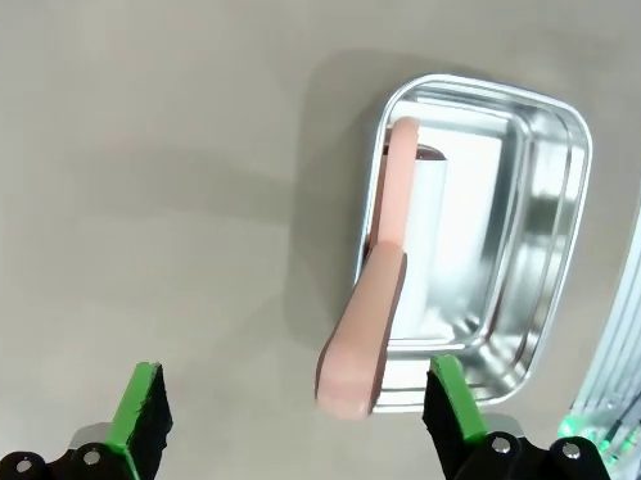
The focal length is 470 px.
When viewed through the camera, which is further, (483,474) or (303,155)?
(303,155)

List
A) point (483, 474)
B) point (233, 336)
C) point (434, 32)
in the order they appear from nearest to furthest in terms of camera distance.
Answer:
1. point (483, 474)
2. point (434, 32)
3. point (233, 336)

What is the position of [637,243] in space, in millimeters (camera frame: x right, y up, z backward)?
(411, -4, -506)

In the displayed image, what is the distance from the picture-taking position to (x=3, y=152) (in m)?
0.222

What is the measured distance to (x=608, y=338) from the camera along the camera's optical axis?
1.792 ft

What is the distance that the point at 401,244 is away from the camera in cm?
21.4

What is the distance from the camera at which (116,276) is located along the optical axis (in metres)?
0.259

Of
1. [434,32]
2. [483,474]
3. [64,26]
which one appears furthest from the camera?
[434,32]

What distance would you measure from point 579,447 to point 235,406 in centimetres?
25.2

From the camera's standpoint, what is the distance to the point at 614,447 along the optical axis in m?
0.544

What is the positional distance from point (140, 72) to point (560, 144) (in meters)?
0.237

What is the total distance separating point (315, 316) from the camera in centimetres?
29.0

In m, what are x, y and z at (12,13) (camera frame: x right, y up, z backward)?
(-0.170, 0.128, -0.197)

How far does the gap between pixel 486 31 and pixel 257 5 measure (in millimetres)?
135

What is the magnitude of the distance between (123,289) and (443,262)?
0.201m

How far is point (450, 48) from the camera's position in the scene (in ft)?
0.818

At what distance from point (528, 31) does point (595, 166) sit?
0.357 ft

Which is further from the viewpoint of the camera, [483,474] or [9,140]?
[9,140]

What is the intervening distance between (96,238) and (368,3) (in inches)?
8.03

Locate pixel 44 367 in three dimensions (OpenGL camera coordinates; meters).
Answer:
(-0.187, -0.088, -0.270)

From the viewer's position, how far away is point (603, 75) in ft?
0.889

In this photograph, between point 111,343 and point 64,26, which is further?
point 111,343

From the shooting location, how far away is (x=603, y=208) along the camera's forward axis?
1.001 feet
